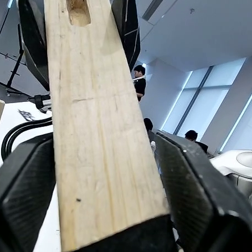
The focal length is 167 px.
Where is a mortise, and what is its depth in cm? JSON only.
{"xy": [77, 6], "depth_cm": 11.4}
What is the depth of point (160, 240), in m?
0.067
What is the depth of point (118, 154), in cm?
7.9
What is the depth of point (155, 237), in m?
0.068
